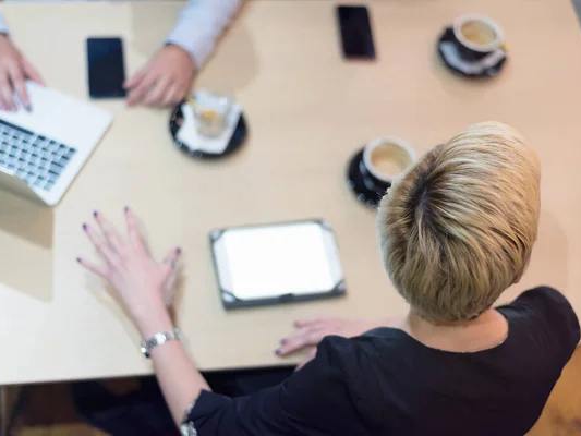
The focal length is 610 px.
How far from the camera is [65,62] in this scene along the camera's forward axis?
1.07 m

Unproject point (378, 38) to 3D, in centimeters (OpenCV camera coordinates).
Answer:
(17, -35, 121)

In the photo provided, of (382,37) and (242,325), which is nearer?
(242,325)

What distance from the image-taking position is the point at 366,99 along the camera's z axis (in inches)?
44.6

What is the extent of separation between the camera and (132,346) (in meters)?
0.88

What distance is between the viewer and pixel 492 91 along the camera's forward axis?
1.19 meters

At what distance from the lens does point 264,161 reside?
1.05 m

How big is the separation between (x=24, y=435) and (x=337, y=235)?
2.68 ft

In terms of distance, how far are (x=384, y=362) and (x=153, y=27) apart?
0.76 meters

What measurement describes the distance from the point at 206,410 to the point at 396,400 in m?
0.27

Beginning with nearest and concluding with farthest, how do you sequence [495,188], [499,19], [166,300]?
[495,188] < [166,300] < [499,19]

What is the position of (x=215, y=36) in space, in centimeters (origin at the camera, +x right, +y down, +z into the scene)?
(-14, -34, 113)

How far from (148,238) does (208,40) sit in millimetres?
395

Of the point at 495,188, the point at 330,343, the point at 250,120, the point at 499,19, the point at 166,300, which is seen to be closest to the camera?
the point at 495,188

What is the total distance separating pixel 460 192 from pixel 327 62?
0.59 meters

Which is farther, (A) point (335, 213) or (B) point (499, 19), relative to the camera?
(B) point (499, 19)

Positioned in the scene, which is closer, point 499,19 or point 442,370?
point 442,370

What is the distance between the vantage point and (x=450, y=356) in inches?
30.0

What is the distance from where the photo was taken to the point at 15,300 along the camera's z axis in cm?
88

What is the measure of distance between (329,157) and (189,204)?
10.2 inches

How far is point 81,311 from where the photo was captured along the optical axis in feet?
2.92

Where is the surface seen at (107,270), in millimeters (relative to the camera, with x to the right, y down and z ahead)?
(-273, 79, 906)

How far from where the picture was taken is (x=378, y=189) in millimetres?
1012
